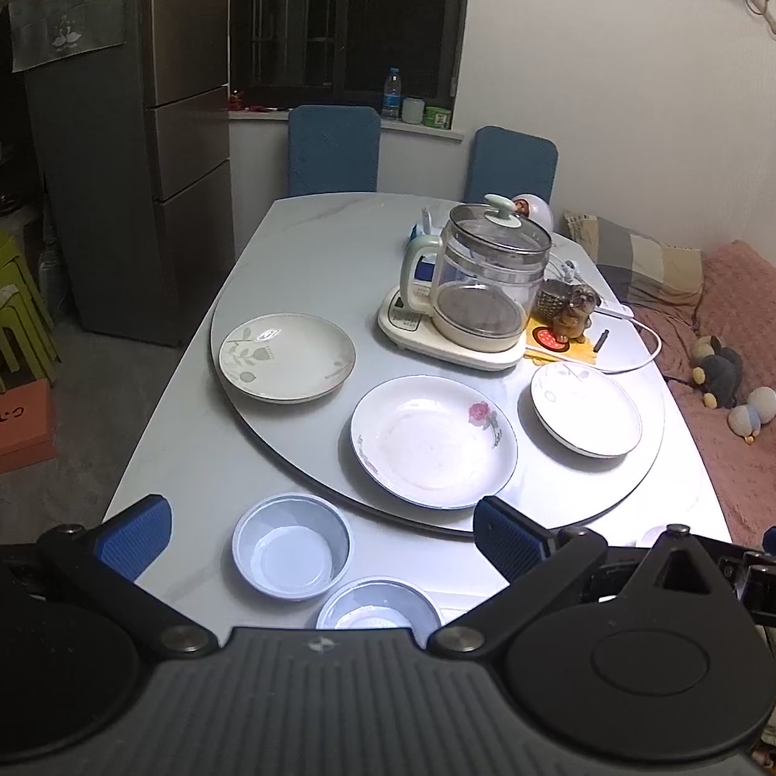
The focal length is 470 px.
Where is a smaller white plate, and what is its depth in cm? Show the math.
Position in the image: (291, 358)
Opposite edges: (218, 358), (354, 358)
Apparent size = 354 − 218 = 136 px
Real size ≈ 19.0 cm
Depth = focal length × real size / apparent size = 470 × 19.0 / 136 = 65.7 cm
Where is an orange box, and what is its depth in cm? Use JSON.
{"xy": [14, 423], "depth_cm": 141.3}
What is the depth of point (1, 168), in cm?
189.3
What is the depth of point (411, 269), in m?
0.64
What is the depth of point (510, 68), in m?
1.41
